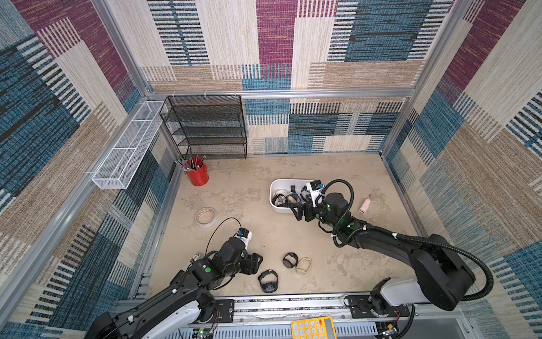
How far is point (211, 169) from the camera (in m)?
1.18
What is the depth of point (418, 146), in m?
0.98
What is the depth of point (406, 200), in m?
1.08
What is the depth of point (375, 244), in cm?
57.5
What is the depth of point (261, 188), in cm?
108.8
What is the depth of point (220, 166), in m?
1.19
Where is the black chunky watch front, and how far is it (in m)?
(269, 286), 0.762 m
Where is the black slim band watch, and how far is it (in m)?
(290, 260), 0.862 m
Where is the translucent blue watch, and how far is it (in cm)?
(292, 198), 98.1 cm
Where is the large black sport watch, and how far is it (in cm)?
(279, 199), 102.3 cm
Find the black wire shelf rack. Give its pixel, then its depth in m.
(212, 126), 1.118 m
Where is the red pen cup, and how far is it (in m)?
(199, 177), 1.100 m
